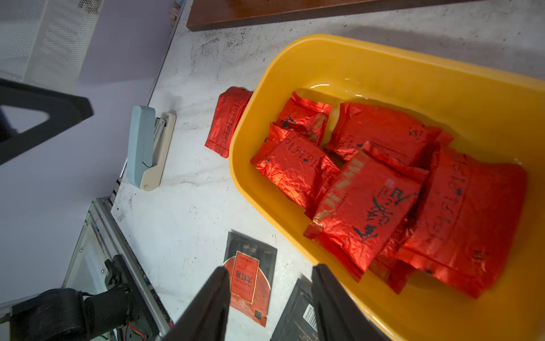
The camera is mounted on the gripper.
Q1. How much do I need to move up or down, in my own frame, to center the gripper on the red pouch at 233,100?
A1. 4.1 cm up.

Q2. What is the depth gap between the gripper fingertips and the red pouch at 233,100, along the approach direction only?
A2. 24.4 cm.

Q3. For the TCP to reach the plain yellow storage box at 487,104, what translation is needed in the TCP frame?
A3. 14.7 cm right / 6.5 cm up / 7.2 cm forward.

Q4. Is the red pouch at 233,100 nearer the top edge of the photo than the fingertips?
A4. Yes.

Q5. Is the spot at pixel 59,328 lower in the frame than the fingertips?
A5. Yes.

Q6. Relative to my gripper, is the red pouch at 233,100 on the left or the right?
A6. Left.

